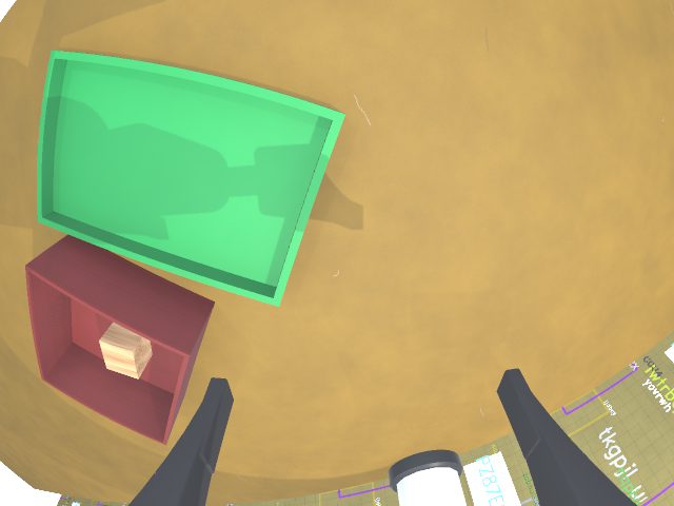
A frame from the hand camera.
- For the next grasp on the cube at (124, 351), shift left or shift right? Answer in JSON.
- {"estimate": "left"}
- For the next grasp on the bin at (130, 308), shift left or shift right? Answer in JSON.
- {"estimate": "left"}
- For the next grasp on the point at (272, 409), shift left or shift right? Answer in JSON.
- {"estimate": "left"}
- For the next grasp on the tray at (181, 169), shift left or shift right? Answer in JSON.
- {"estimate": "left"}
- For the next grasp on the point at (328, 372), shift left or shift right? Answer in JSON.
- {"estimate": "left"}
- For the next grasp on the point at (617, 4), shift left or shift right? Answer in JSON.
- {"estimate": "right"}
